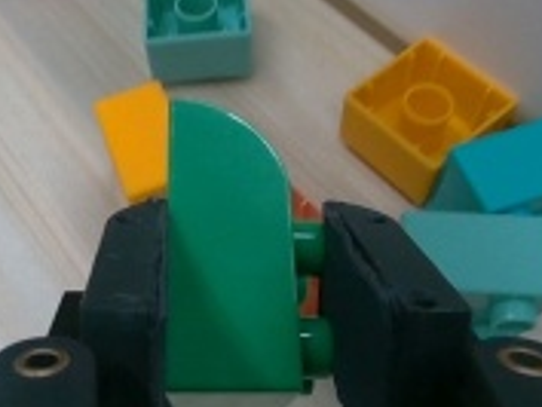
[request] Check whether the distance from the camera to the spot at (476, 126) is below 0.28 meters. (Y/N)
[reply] Y.
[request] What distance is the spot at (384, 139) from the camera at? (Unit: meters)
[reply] ~0.178 meters.
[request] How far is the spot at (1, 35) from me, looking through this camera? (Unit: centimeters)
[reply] ~22.3 centimeters.
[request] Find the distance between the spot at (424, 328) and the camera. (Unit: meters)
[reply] ~0.075 meters.
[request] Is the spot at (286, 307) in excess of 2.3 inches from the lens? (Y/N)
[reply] Y.
